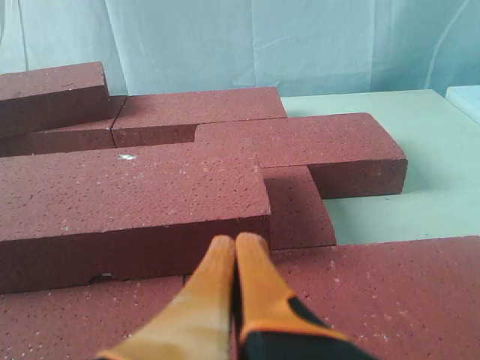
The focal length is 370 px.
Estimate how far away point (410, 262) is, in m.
0.282
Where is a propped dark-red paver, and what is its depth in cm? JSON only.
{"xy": [132, 213], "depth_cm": 26.4}
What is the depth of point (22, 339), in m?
0.242
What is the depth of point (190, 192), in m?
0.281
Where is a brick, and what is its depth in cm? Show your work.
Location: (163, 118)
Opposite edges: (115, 122), (284, 111)
Size in the image = sqrt((284 - 115)^2 + (122 - 111)^2) = 169 px
True size: about 23.3 cm
Distance = focal length * true size / size in the image = 370 * 23.3 / 169 = 51.0 cm
